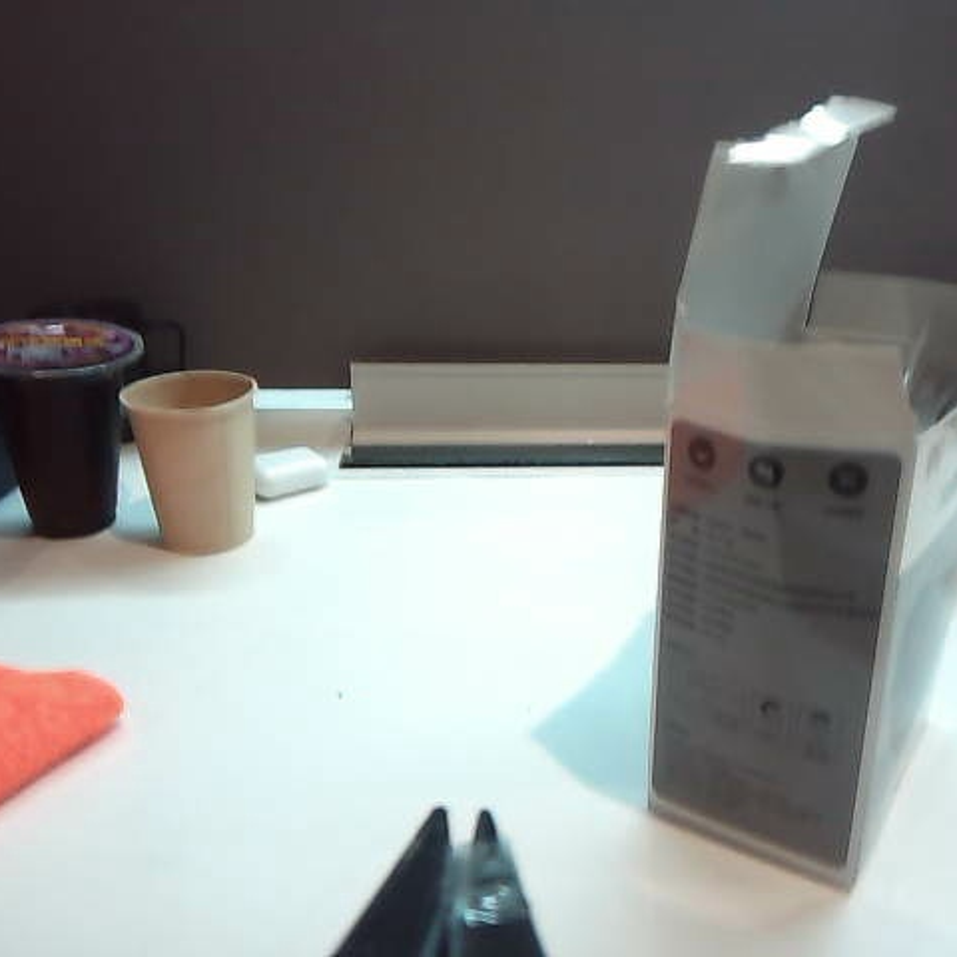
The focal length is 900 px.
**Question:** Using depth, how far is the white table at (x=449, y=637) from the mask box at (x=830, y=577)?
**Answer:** 23.2 cm

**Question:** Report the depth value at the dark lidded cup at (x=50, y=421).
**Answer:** 50.5 cm

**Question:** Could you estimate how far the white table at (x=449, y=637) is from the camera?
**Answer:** 46.1 cm

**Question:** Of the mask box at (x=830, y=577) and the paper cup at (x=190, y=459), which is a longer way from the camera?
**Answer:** The paper cup

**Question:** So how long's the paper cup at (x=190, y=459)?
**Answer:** 11.1 cm

